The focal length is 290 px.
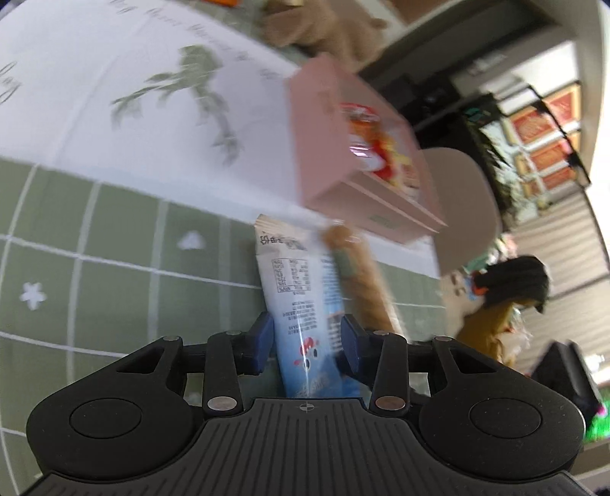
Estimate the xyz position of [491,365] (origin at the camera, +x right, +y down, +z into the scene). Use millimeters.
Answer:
(57, 35, 69)

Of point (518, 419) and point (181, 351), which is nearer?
point (518, 419)

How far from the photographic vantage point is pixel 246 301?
0.188 metres

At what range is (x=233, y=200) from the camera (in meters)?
0.209

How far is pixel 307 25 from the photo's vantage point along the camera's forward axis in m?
0.339

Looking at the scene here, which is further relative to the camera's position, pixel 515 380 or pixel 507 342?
pixel 507 342

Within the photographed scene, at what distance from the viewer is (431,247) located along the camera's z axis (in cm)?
47.2

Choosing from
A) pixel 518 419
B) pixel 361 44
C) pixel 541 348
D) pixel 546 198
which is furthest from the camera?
pixel 541 348

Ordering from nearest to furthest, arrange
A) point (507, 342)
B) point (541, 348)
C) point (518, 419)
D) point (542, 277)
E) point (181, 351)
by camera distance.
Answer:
point (518, 419) → point (181, 351) → point (542, 277) → point (507, 342) → point (541, 348)

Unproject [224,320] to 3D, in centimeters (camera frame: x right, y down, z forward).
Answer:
(-5.0, 4.3, 17.2)

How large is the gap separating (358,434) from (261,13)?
0.586 metres

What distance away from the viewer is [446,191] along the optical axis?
801 mm

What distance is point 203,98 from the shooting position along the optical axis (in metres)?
0.220

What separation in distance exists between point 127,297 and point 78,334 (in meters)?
0.036

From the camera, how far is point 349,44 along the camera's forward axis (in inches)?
16.05

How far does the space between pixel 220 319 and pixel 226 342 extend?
3.29 inches

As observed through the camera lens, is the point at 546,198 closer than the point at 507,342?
No

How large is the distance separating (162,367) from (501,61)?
268.1 cm

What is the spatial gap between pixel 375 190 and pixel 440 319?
265 mm

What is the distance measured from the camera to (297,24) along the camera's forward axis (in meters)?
0.331

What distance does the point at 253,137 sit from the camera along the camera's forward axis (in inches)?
9.77

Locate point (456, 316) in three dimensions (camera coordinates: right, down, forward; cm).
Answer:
(155.2, 65.6, 256.9)

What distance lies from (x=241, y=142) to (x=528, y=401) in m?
0.258
